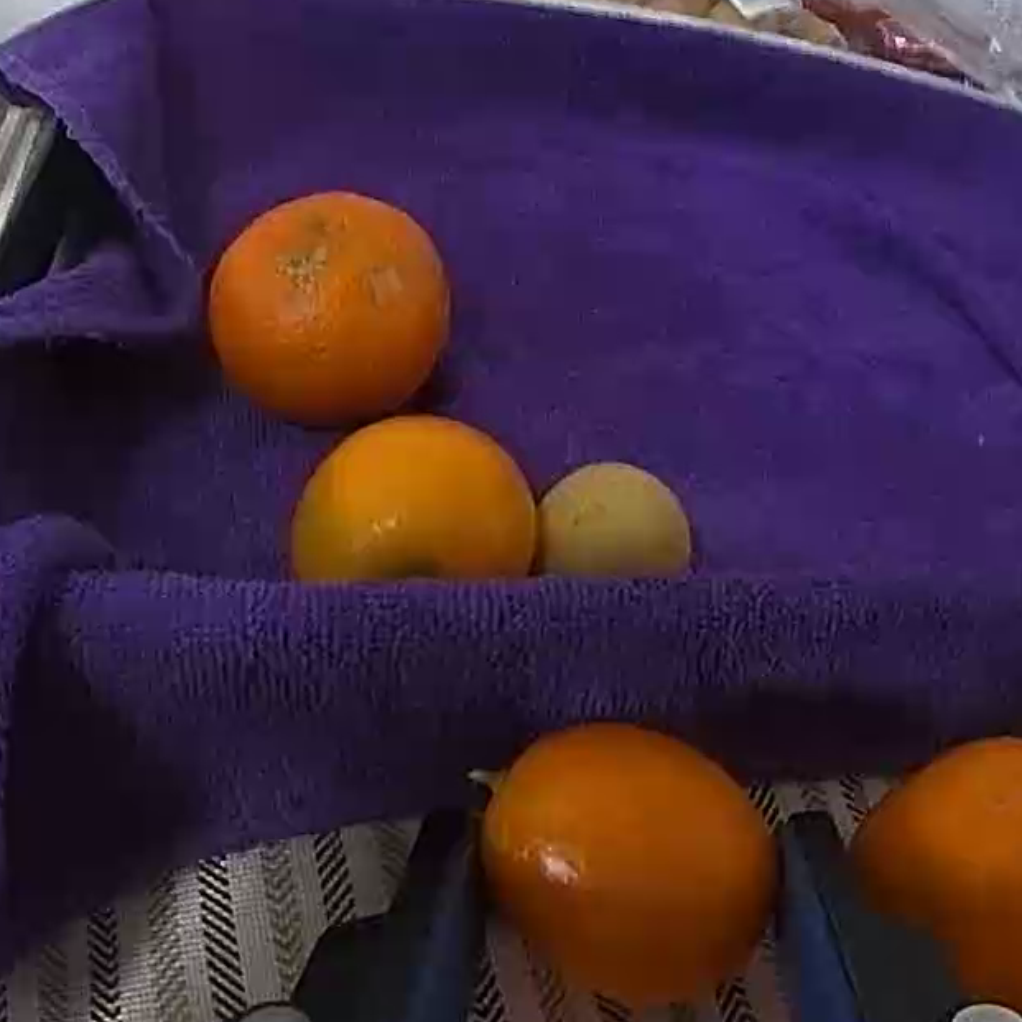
Operator: Quick check: is the orange at (629, 884) too wide for fingers that open to 7 centimeters? Format: JSON
Robot: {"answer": false}
Operator: answer left or right: which way must the purple towel tray at (810, 642) move to be horizontally centred in the image? Format: JSON
Robot: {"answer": "left"}
Operator: Which way, left or right, should the purple towel tray at (810, 642) be dragged across the image to reach the orange at (629, 884)? Format: JSON
Robot: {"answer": "left"}
